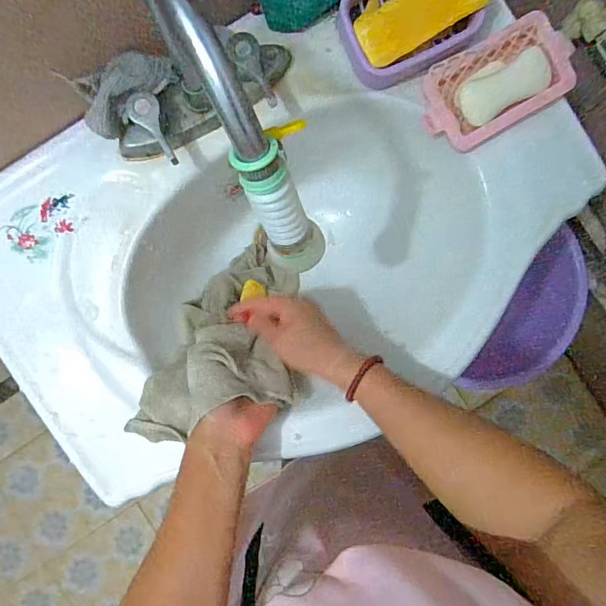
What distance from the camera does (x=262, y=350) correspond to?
45.4cm

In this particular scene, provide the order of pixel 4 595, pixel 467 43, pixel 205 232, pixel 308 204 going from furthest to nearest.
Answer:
pixel 4 595 → pixel 308 204 → pixel 205 232 → pixel 467 43

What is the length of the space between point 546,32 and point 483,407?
87.3 centimetres

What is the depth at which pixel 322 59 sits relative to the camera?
0.44 m

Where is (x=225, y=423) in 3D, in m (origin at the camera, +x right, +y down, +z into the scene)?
(-0.067, 0.104, 0.379)

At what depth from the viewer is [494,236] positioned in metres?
0.45

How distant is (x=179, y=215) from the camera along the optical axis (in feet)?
1.65

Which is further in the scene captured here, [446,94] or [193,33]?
[446,94]

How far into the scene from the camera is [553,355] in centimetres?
87.8

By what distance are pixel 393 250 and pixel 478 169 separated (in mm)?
135

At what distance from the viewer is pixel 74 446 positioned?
0.43 meters

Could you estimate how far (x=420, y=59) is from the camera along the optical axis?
0.41m

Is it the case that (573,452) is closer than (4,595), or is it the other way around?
(573,452)

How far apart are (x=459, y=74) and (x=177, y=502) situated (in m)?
0.45

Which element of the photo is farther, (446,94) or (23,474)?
(23,474)

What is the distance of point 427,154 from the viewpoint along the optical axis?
483 millimetres

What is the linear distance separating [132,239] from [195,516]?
0.855 ft

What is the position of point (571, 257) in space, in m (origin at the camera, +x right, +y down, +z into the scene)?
(0.485, -0.082, 0.800)

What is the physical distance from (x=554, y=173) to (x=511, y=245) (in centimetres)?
8.2

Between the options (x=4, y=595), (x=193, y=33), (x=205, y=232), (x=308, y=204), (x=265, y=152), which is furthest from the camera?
(x=4, y=595)

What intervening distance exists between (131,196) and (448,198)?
329mm

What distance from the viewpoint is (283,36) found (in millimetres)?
434

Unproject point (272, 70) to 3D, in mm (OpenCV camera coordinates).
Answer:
(-28, -218, 417)
